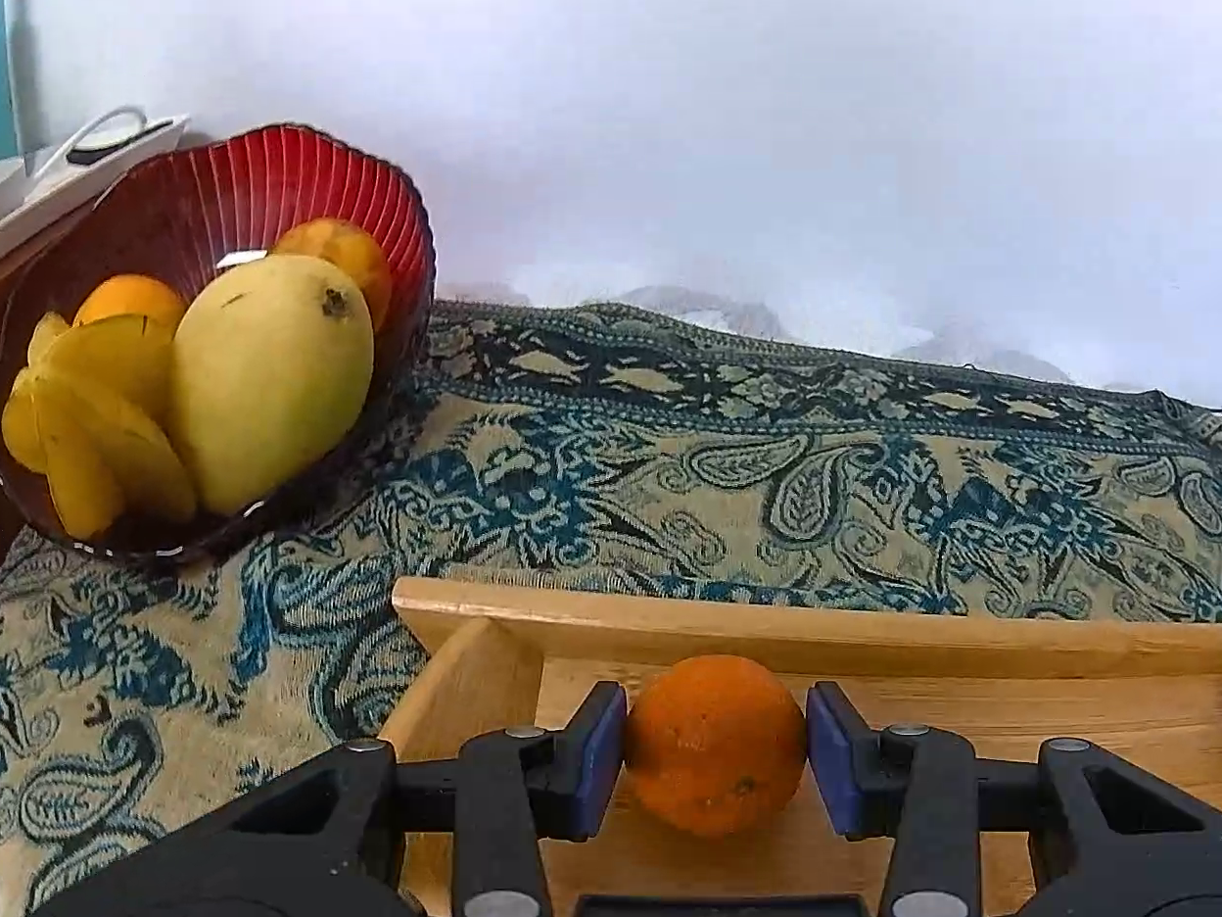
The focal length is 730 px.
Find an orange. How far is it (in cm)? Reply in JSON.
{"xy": [715, 733], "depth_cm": 13.4}
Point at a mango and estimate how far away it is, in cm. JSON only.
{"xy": [274, 348], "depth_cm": 19.3}
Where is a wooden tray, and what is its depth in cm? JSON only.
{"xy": [1161, 693], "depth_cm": 21.2}
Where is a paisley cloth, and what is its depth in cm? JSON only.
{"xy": [623, 450], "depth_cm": 28.6}
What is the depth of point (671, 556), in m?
0.248
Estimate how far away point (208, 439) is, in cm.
20.0
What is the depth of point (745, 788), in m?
0.135
